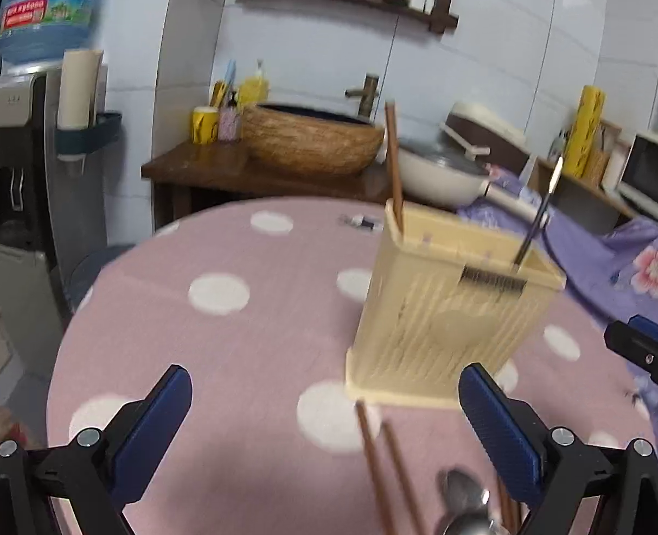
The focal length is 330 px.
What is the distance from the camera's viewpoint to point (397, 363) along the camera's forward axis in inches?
10.11

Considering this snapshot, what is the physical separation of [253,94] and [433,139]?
0.649 m

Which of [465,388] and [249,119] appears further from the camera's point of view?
[249,119]

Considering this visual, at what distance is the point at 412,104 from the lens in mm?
1049

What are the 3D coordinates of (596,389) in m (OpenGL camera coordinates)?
(0.371, -0.166, -0.327)

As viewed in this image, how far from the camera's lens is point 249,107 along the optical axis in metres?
0.741

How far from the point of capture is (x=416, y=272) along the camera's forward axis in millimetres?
207

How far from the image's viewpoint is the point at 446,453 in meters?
0.241

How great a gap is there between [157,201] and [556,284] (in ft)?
2.948

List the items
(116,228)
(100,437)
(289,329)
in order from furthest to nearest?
1. (116,228)
2. (289,329)
3. (100,437)

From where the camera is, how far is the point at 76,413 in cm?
19.2

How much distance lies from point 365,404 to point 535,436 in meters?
0.226

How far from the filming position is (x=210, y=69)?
3.108 ft

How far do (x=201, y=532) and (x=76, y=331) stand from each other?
22.8 cm

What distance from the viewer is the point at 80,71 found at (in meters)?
0.429

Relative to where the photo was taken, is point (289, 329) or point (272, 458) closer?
point (272, 458)

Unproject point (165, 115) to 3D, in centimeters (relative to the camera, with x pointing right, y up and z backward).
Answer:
(-43.2, 40.4, -74.7)

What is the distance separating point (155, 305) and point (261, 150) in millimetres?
546

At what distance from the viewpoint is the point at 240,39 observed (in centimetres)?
91.7

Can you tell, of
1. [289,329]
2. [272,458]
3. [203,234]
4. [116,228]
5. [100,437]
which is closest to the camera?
[100,437]

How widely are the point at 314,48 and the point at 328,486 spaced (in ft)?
3.810

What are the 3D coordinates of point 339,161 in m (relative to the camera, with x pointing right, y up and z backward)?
(0.025, 0.249, -0.759)

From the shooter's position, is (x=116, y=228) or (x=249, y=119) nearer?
(x=249, y=119)
